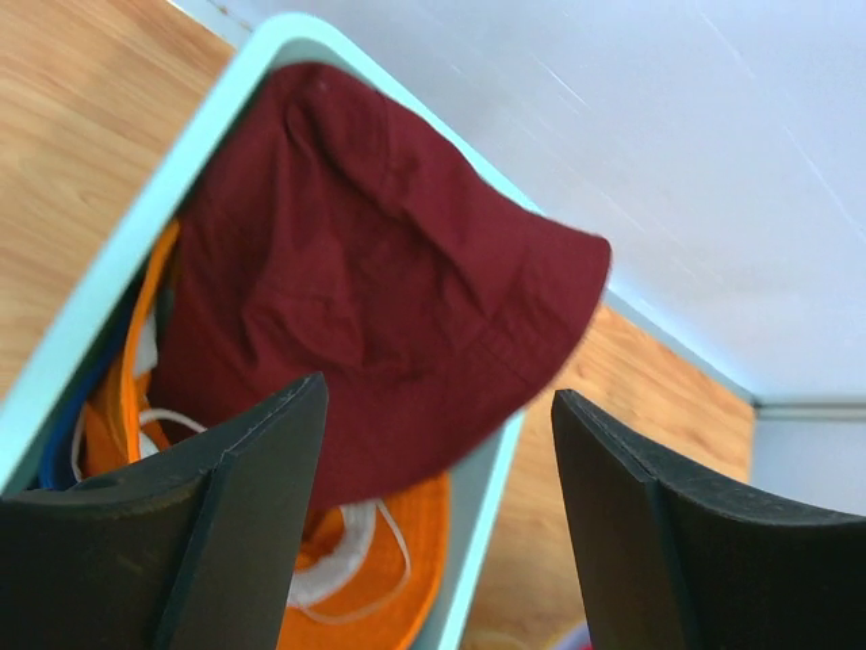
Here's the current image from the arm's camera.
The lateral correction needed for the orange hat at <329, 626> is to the left.
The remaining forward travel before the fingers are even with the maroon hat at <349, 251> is 5.0 inches.
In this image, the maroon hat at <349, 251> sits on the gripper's left.
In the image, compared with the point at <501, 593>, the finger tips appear higher.
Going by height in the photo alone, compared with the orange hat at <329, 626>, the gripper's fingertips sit higher.
